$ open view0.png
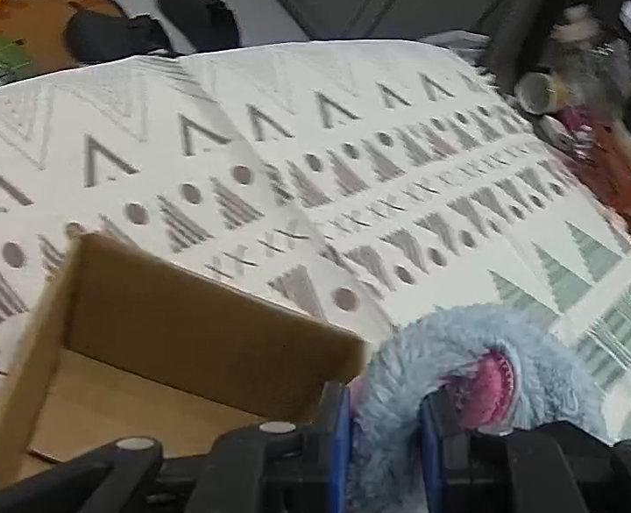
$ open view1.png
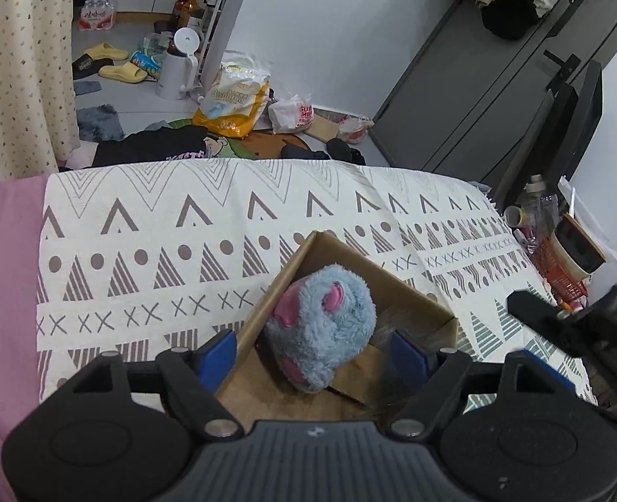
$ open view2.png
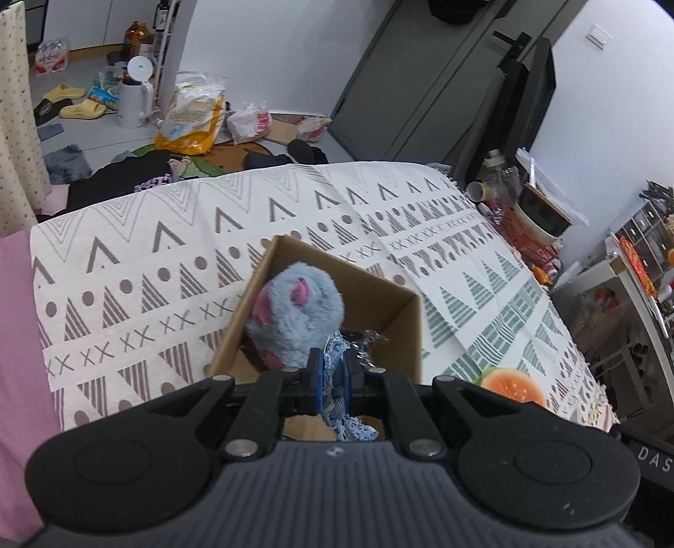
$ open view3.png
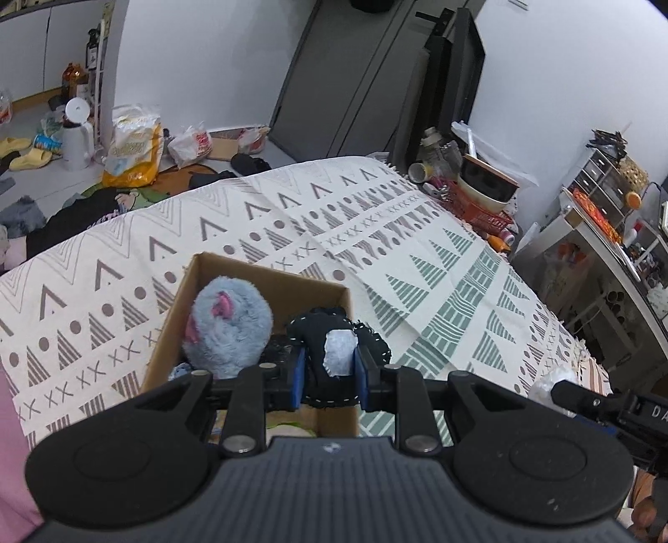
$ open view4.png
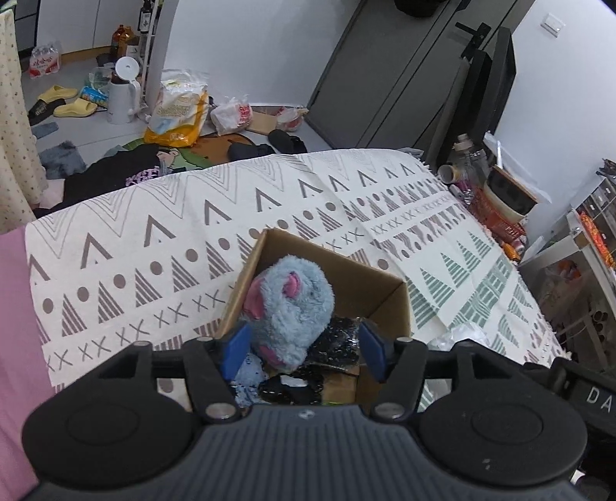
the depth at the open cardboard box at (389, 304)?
27.2 centimeters.

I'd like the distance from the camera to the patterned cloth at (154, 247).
28.5 centimeters.

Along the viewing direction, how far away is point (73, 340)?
19.2 centimeters.

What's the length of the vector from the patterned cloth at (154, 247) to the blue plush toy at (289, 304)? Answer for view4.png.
16.9 centimeters.

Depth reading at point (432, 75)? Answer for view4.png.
96.7 centimeters.

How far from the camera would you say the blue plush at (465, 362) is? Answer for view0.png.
14.2 centimeters.

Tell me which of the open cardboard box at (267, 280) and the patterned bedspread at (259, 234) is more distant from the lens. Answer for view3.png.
The patterned bedspread.

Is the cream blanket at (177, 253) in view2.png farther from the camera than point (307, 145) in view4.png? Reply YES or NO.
NO.

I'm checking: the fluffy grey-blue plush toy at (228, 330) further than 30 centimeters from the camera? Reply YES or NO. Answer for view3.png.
NO.

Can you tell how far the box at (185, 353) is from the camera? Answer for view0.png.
32.0 centimeters.

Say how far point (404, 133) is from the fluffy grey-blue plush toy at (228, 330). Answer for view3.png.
71.6 centimeters.

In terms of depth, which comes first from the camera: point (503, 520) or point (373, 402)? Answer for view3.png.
Point (503, 520).

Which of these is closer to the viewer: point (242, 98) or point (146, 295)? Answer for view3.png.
Point (146, 295).

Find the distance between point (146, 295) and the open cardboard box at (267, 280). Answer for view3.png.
14.8 centimeters.

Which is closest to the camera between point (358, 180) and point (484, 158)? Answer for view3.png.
Point (358, 180).

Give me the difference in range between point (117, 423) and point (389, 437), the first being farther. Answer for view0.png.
18.3 centimeters.

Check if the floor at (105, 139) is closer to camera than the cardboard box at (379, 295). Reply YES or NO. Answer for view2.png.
NO.

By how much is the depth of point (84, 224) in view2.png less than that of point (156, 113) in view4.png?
61.1 centimeters.

